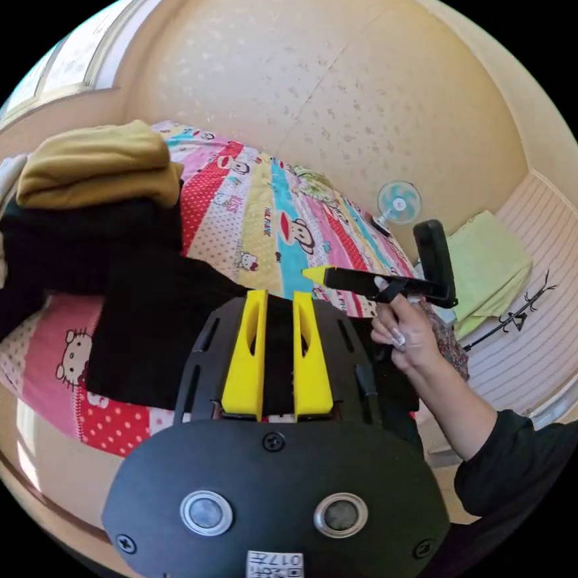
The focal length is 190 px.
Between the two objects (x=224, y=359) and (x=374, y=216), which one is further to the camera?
(x=374, y=216)

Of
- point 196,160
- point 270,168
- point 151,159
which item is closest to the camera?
point 151,159

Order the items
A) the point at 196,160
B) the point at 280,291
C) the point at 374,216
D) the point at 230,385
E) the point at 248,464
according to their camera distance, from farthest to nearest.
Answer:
the point at 374,216, the point at 196,160, the point at 280,291, the point at 230,385, the point at 248,464

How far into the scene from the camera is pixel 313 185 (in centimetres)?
106.6

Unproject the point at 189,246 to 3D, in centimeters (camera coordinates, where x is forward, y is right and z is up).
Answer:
(35.0, -20.4, 8.8)

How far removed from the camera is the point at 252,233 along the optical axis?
491 millimetres

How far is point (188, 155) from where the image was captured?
0.644 metres

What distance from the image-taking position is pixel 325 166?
4.158ft

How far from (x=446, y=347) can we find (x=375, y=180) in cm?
133.7

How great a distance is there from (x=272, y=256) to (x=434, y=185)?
183.0 cm

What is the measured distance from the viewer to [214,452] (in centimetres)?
3.9

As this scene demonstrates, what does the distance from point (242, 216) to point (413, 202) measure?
1307 mm

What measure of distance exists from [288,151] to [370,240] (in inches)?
34.52

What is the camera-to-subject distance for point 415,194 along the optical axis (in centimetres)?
110.6

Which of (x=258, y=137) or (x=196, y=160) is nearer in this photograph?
(x=196, y=160)

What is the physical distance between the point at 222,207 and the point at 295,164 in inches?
42.01

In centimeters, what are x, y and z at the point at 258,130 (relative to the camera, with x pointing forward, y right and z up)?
(104.3, -20.7, 112.2)

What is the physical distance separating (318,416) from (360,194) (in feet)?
5.644

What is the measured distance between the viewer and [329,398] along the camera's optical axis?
6.3 centimetres

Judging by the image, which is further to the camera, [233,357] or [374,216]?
[374,216]

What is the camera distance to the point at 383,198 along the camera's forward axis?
126.5cm

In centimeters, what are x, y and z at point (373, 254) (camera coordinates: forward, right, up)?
(92.0, 44.3, 18.4)

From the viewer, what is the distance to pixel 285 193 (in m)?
0.824
